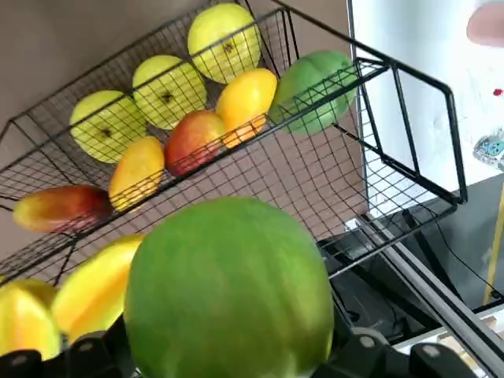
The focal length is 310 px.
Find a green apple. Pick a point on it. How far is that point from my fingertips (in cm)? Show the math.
Where the fingertips would meet: at (236, 297), depth ≈ 15.6 cm
Green apple: at (176, 94), depth ≈ 44.6 cm
Ahead = object depth - fingertip depth = 44.6 - 15.6 = 29.0 cm
Right of the fingertips ≈ -10.4 cm
Down from the fingertips ≈ -19.6 cm
Total distance = √(ahead² + right² + down²) = √(29.0² + (-10.4)² + (-19.6)²) = 36.5 cm
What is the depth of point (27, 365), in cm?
9.3
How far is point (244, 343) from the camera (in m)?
0.091
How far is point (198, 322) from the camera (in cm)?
9.2
